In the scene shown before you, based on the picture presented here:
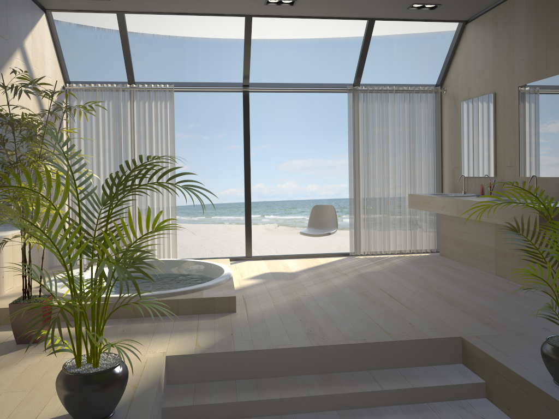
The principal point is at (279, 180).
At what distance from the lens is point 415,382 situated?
2798 mm

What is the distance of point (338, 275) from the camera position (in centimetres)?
492

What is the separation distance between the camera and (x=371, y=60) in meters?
16.0

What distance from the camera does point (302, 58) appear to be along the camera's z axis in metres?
16.2

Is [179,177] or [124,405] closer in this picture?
[124,405]

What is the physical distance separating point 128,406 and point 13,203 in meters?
1.08

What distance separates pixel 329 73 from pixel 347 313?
1337 cm

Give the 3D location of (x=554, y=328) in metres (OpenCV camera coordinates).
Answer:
(1.82, 0.98, 3.20)

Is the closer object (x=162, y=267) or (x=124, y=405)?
(x=124, y=405)

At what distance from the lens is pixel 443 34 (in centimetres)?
1556

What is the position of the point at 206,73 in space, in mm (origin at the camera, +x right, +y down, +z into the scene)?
(-2394, -3522, 15877)

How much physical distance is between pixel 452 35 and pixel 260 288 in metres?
13.7

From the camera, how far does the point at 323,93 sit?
1614 centimetres

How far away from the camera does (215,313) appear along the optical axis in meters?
3.65

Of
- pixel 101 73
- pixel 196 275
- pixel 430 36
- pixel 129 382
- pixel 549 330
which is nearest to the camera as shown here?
pixel 129 382

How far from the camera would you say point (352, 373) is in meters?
2.93

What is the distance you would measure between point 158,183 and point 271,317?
5.78 feet

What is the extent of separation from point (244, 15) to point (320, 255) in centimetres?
295

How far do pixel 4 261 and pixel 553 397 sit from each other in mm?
3835

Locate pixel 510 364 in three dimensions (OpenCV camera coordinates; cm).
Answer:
(125, 100, 262)

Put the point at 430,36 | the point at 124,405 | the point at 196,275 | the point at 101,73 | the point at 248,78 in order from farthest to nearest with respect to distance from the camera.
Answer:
the point at 430,36 > the point at 101,73 > the point at 248,78 > the point at 196,275 > the point at 124,405

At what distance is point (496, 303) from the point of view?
3804 mm

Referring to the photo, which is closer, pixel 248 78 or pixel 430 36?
pixel 248 78
